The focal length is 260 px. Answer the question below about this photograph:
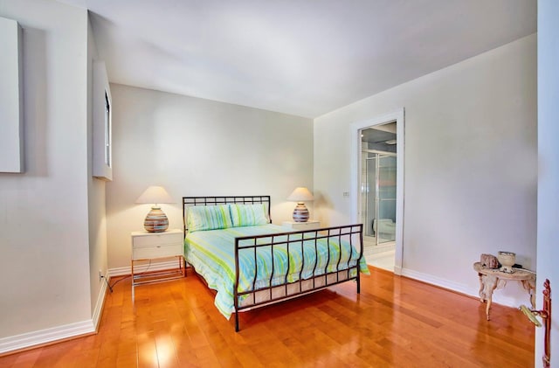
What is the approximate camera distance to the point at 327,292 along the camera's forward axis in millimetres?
3082

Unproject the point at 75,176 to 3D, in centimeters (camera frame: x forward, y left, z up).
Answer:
(211, 164, 6)

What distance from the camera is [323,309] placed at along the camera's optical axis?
262cm

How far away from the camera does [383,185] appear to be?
537 centimetres

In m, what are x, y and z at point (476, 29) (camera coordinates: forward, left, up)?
(2.41, -1.82, 1.43)

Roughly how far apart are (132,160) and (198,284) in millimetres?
1961

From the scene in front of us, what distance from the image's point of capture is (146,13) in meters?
2.22

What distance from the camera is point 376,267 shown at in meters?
4.08

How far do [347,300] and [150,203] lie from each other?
2.66m

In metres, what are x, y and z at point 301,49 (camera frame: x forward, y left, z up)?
(2.76, -0.24, 1.42)

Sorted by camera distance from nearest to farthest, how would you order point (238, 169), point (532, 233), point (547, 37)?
1. point (547, 37)
2. point (532, 233)
3. point (238, 169)

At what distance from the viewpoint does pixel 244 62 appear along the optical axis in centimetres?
304

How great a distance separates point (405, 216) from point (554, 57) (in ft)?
10.4

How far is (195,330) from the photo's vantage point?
2.24m

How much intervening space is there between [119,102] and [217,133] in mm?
1415

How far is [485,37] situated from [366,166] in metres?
2.87

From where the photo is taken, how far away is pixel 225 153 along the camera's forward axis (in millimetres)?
4418

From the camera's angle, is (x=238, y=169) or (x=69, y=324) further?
(x=238, y=169)

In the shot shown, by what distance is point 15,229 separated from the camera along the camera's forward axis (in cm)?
193

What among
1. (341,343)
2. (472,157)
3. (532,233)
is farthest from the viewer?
(472,157)

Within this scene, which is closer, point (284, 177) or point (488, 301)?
point (488, 301)

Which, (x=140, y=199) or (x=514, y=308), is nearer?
(x=514, y=308)

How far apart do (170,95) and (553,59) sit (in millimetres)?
4166
